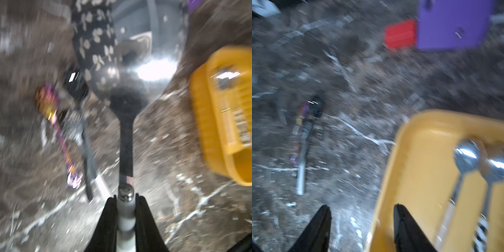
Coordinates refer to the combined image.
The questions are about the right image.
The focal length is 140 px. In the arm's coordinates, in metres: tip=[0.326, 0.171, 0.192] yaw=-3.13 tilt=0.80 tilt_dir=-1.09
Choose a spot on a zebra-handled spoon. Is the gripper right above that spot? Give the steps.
Zebra-handled spoon: pixel (499, 163)
Going straight down, the gripper lands at: (403, 182)
Gap right in the image ~ 0.131 m
Gap up in the image ~ 0.029 m
Image right, in the arm's axes = (cos(yaw), sin(yaw)) = (cos(-3.13), sin(-3.13)) = (-1.000, -0.012)
Image up, in the arm's axes = (-sin(yaw), cos(yaw)) = (0.012, -1.000)
Move = gap right * image right + gap up * image up = 0.131 * (-1.000, -0.012) + 0.029 * (0.012, -1.000) = (-0.131, -0.031) m
Target = tip + move = (0.326, 0.171) + (-0.131, -0.031) = (0.195, 0.140) m
Length of the move = sqrt((-0.131)**2 + (-0.031)**2) = 0.135 m
Lined up (within 0.02 m)? 0.135 >= 0.02, so no
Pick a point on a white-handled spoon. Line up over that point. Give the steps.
White-handled spoon: pixel (466, 157)
Going straight down, the gripper lands at: (403, 182)
Gap right in the image ~ 0.095 m
Gap up in the image ~ 0.039 m
Image right, in the arm's axes = (cos(yaw), sin(yaw)) = (cos(-3.13), sin(-3.13)) = (-1.000, -0.012)
Image up, in the arm's axes = (-sin(yaw), cos(yaw)) = (0.012, -1.000)
Move = gap right * image right + gap up * image up = 0.095 * (-1.000, -0.012) + 0.039 * (0.012, -1.000) = (-0.095, -0.040) m
Target = tip + move = (0.326, 0.171) + (-0.095, -0.040) = (0.231, 0.131) m
Length of the move = sqrt((-0.095)**2 + (-0.040)**2) = 0.103 m
Lined up before the move (within 0.02 m)? 0.103 >= 0.02, so no
